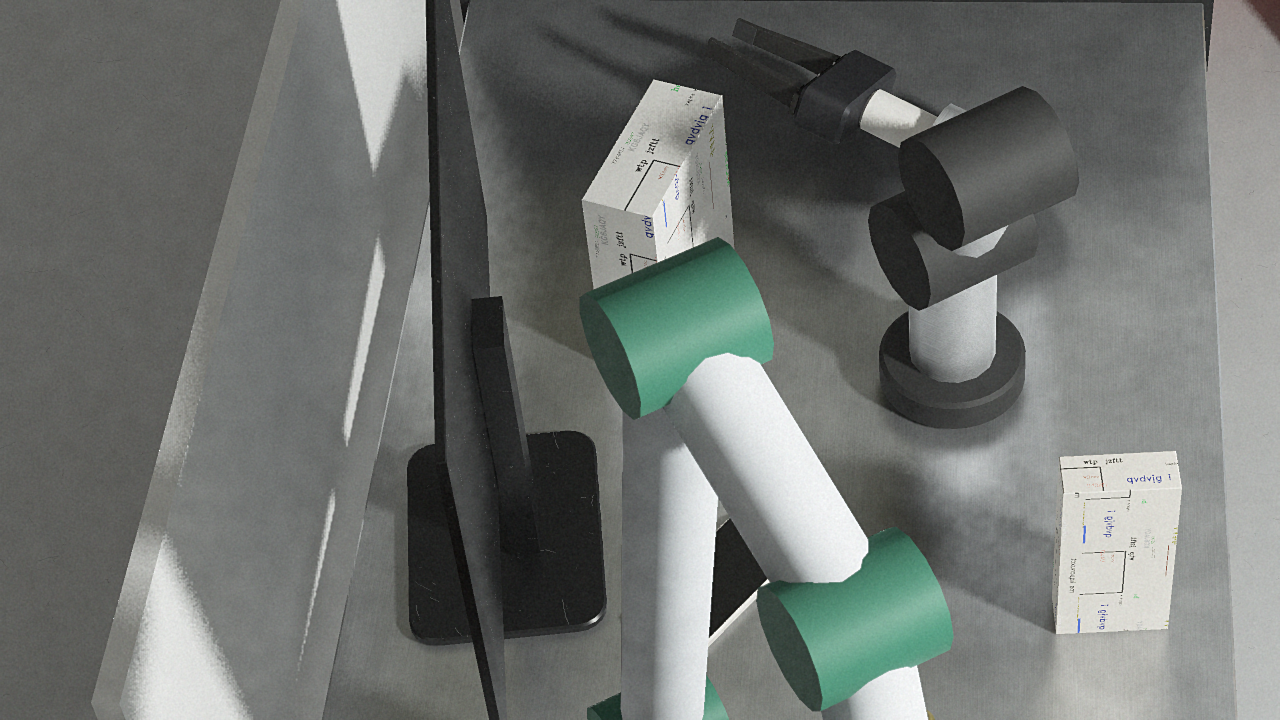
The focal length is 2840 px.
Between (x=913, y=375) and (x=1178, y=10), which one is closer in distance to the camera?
(x=913, y=375)

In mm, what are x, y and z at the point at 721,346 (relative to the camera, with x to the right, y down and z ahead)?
(46, -8, 1611)

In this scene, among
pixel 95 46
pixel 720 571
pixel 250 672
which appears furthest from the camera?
pixel 95 46

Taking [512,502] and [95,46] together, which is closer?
[512,502]

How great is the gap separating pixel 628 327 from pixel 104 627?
1779 millimetres

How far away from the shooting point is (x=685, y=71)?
2.865 meters

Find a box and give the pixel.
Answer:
(1115,541)

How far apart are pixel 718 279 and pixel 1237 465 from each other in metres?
1.778

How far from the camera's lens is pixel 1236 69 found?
3.693 metres

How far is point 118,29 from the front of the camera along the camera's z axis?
3923 millimetres

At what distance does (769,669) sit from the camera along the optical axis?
2.373 m

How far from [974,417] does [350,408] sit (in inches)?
22.48

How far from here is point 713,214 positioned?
2.583 metres

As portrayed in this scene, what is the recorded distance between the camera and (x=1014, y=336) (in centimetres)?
254.9

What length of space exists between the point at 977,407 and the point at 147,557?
0.817m

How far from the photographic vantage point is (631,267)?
2.491 meters

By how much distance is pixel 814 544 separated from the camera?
1609 mm

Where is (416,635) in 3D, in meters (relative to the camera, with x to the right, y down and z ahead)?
(-0.190, 0.235, 2.416)
